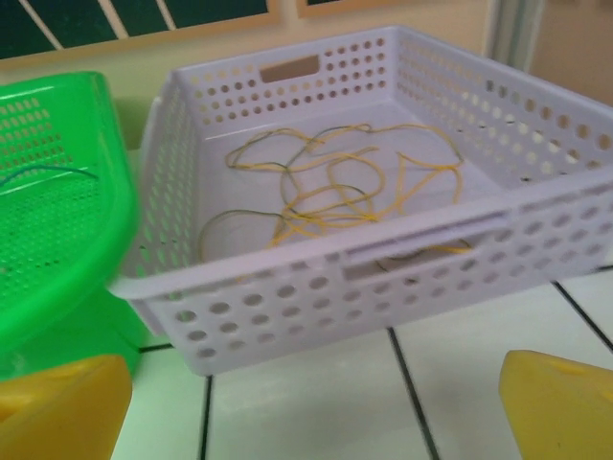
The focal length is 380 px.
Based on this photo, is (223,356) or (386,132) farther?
(386,132)

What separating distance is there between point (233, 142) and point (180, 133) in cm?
8.6

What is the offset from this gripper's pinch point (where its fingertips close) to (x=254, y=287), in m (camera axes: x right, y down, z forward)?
(-0.023, -0.012, 0.061)

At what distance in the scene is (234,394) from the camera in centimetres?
19.0

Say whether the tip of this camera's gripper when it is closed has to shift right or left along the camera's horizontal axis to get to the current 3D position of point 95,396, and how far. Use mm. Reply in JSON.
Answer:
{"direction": "left", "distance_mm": 47}

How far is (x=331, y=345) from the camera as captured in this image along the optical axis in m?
0.203

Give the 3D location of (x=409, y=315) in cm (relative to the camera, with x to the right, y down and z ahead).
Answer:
(5.4, 4.2, 19.6)

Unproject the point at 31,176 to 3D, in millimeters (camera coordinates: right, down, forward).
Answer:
(-290, -60, 395)

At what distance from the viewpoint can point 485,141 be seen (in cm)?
30.4

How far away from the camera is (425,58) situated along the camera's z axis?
1.211ft

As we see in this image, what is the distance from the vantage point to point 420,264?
0.169 meters

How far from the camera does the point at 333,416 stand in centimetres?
17.5

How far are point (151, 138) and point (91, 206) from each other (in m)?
0.146

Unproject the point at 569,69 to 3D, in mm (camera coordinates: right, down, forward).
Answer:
(262, -164, 373)

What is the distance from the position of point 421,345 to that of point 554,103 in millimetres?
164

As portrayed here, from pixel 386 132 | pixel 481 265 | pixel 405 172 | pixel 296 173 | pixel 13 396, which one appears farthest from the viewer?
pixel 386 132

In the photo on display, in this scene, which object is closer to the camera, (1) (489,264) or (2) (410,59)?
(1) (489,264)

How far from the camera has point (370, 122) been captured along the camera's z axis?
407 mm

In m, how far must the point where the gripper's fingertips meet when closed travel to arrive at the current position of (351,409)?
0.097

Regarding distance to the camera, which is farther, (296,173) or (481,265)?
(296,173)

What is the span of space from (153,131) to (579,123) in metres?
0.261

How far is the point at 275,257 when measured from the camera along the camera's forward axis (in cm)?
14.3

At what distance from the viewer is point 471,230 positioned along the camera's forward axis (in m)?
0.151

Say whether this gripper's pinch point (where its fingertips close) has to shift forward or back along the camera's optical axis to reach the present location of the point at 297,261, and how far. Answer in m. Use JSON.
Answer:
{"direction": "forward", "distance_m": 0.050}

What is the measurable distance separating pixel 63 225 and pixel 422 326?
1.021 feet

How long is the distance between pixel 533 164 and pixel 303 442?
0.226 m

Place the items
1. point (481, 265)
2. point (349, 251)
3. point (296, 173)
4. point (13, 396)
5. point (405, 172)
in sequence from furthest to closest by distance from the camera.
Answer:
point (296, 173)
point (405, 172)
point (481, 265)
point (349, 251)
point (13, 396)
